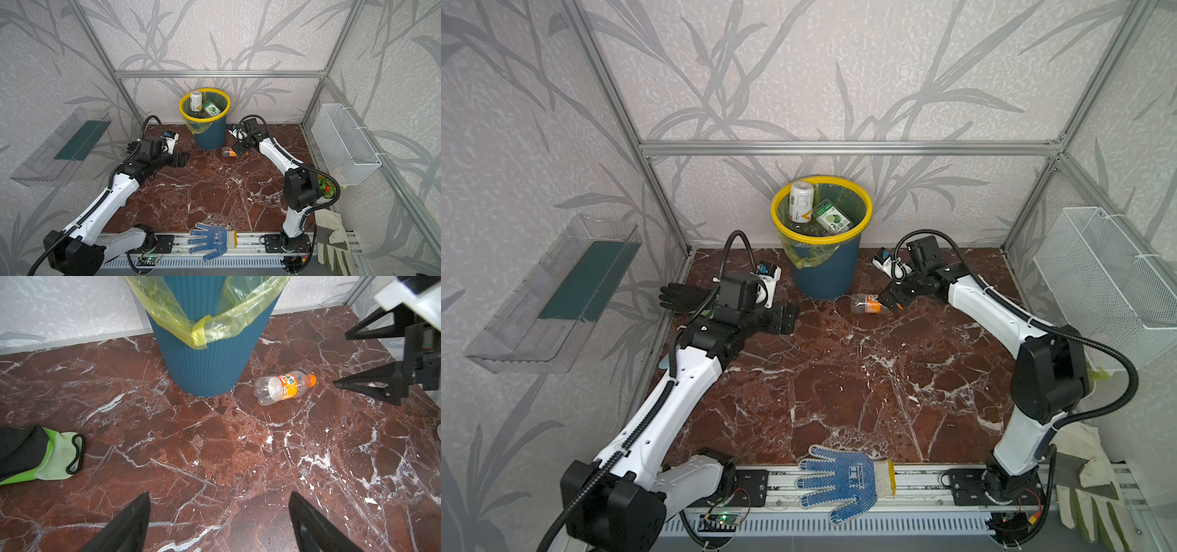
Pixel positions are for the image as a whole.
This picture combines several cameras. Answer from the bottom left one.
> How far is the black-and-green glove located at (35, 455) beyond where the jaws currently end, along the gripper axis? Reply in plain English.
About 160 millimeters.
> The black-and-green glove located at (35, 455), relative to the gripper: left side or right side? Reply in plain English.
I'd say left.
